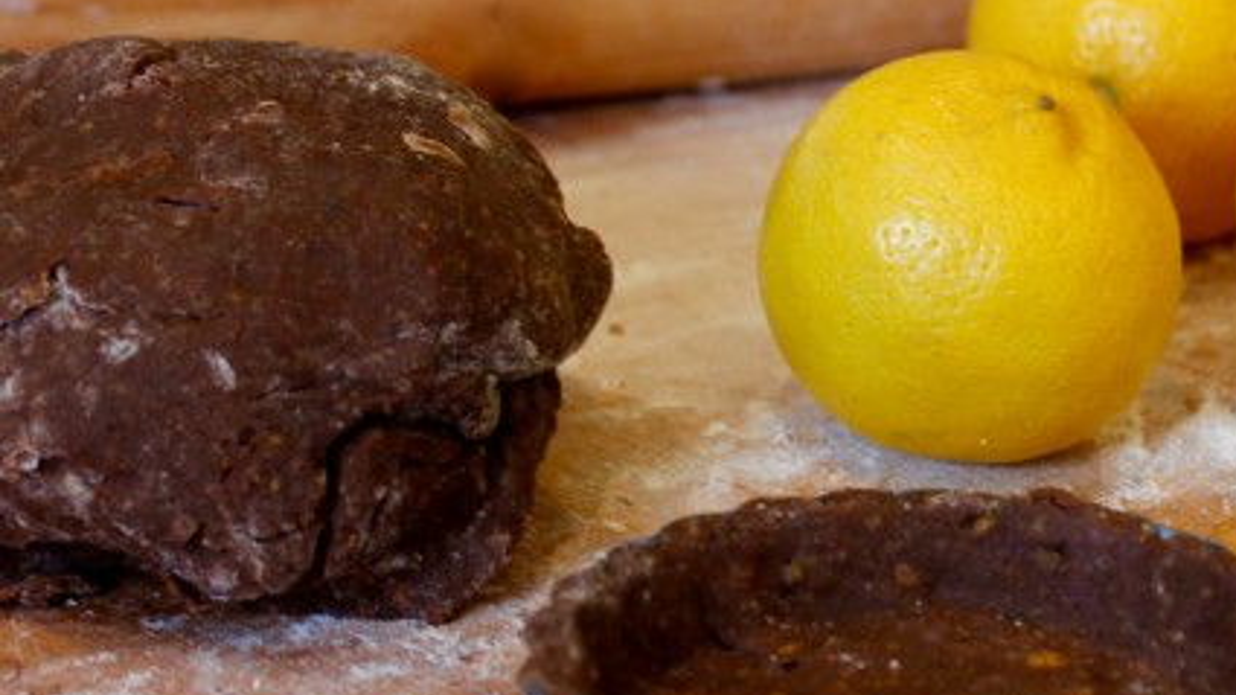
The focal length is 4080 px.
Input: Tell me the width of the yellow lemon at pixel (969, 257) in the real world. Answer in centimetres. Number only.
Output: 6.4
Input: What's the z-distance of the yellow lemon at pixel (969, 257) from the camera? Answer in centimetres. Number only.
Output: 60.2
